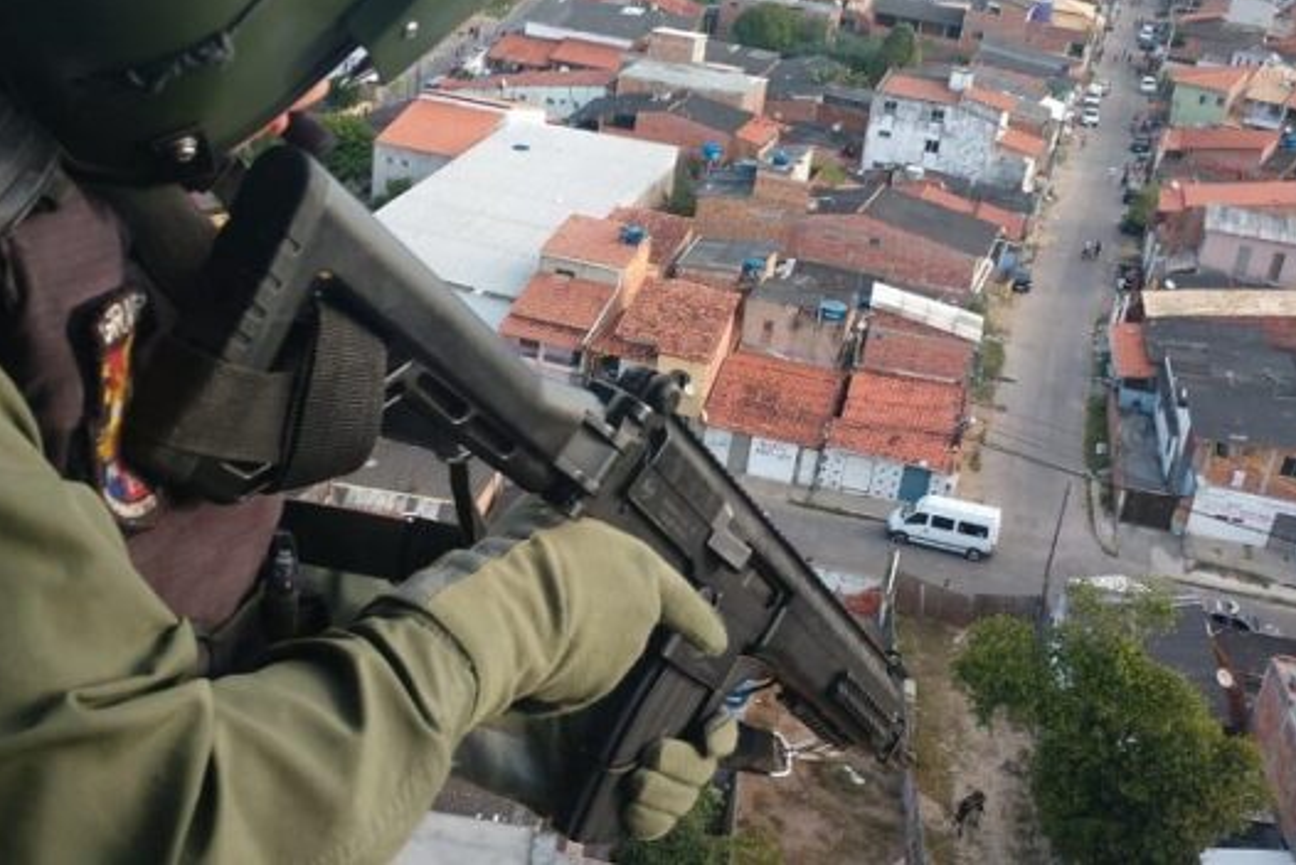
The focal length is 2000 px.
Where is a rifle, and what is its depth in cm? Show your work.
Pixel: (558, 467)
Opposite edges: (237, 190), (888, 757)
Apparent size = sqrt((888 - 237)^2 + (757 - 190)^2) = 863 px
Physical size: about 58.0 cm
Distance from the camera = focal length * physical size / apparent size = 2000 * 58.0 / 863 = 134.4 cm
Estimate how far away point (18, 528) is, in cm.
105.3
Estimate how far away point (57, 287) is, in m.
1.140
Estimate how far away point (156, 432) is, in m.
1.185
